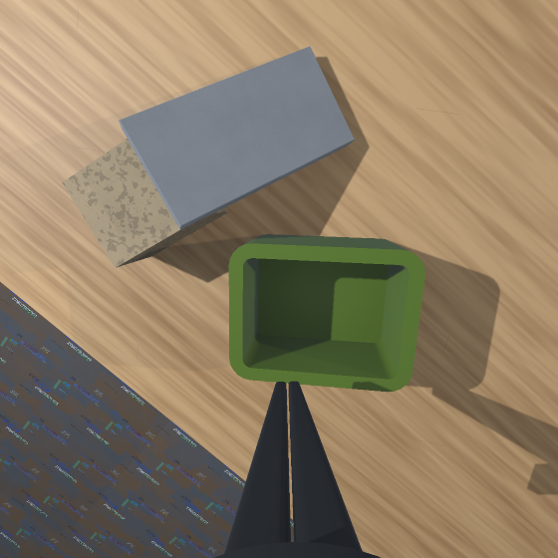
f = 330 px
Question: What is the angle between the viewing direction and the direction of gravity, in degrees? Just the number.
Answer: 14

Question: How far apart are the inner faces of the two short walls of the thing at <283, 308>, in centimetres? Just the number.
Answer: 9.1

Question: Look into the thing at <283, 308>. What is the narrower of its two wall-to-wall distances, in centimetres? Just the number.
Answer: 6.7

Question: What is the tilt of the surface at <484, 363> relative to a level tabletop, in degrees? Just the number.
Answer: 0

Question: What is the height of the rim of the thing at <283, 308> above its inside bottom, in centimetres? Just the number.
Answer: 5.2

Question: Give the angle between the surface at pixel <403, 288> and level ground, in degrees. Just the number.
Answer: 89

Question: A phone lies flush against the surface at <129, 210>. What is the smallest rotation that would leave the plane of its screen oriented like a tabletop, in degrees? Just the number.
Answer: 0

